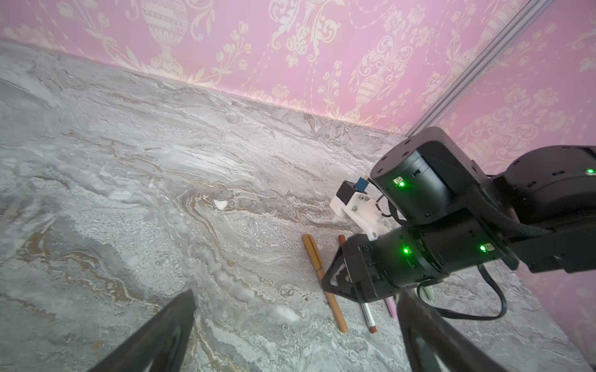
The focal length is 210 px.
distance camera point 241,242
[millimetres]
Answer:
About 310 mm from the camera.
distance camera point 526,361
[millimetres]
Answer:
About 380 mm from the camera.
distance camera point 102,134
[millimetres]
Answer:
About 331 mm from the camera.
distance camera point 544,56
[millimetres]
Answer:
About 570 mm from the camera.
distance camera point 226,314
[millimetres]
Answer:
About 248 mm from the camera.
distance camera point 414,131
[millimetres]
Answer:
About 852 mm from the camera.
